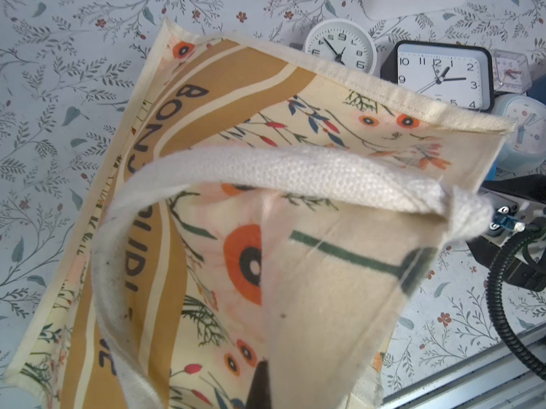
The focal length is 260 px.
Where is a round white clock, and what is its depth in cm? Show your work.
Position in the image: (337, 40)
Endpoints: (310, 30), (376, 53)
Span in pixels = √((376 - 310)² + (53 - 30)²) = 70 px
Actual span ≈ 10.0 cm
Depth = focal length · actual span / span in pixels = 260 · 10.0 / 70 = 37.1 cm
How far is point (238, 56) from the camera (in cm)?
20.5
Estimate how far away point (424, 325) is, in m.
0.362
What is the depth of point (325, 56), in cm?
38.4
